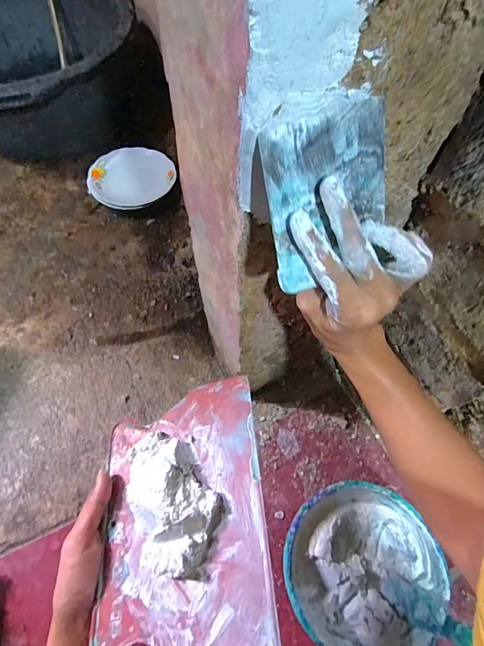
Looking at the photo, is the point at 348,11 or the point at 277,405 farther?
the point at 277,405

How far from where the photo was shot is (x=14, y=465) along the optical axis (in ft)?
1.93

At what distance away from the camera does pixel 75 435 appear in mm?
615

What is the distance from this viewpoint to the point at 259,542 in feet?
0.92

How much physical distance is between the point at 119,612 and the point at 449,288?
397 millimetres

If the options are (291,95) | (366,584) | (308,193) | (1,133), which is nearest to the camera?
(291,95)

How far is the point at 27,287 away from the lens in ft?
2.63

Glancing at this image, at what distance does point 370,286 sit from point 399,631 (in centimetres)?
48.1

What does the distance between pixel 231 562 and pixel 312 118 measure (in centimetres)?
30.3

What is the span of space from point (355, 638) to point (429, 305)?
429 mm

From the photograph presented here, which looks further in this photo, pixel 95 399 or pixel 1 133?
pixel 1 133

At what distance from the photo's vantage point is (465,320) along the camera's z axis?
1.199 ft

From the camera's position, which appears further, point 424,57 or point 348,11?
point 424,57

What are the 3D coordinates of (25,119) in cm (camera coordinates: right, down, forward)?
(-55.8, -52.3, 96.9)

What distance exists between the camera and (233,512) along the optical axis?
0.30 meters

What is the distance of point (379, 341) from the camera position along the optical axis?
1.087 feet

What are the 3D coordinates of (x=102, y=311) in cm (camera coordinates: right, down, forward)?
(-28.6, -2.4, 77.4)

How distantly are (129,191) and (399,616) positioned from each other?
96.4 cm

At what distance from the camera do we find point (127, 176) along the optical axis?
964mm

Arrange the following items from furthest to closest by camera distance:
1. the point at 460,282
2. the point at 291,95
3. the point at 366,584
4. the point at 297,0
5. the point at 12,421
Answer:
1. the point at 12,421
2. the point at 366,584
3. the point at 460,282
4. the point at 291,95
5. the point at 297,0

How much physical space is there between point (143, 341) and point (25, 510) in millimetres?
323

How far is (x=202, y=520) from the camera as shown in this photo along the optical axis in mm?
287

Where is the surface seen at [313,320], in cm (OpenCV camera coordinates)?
(5.6, -0.2, 29.2)
